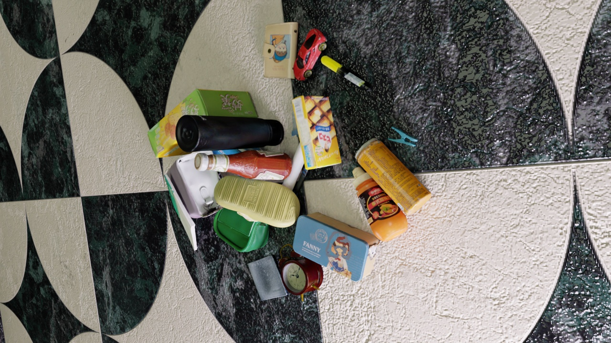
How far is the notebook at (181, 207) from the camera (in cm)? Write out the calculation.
Edges: (164, 174), (197, 245)
True span parallel to the image plane ≈ 19.9 cm
Span in pixels = √((197 - 164)² + (245 - 174)²) = 78 px
Focal length ≈ 440 px
Depth = focal length × true span / span in pixels = 440 × 19.9 / 78 = 112.3 cm
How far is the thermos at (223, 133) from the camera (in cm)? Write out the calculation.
Edges: (175, 133), (283, 133)
True span parallel to the image plane ≈ 22.0 cm
Span in pixels = 283 - 175 = 108 px
Depth = focal length × true span / span in pixels = 440 × 22.0 / 108 = 89.6 cm
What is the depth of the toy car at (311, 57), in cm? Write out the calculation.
Edges: (321, 32), (296, 79)
True span parallel to the image plane ≈ 10.7 cm
Span in pixels = √((321 - 296)² + (79 - 32)²) = 53 px
Depth = focal length × true span / span in pixels = 440 × 10.7 / 53 = 88.8 cm
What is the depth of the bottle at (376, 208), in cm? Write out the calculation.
Edges: (352, 170), (401, 234)
True span parallel to the image plane ≈ 15.0 cm
Span in pixels = √((401 - 352)² + (234 - 170)²) = 81 px
Depth = focal length × true span / span in pixels = 440 × 15.0 / 81 = 81.5 cm
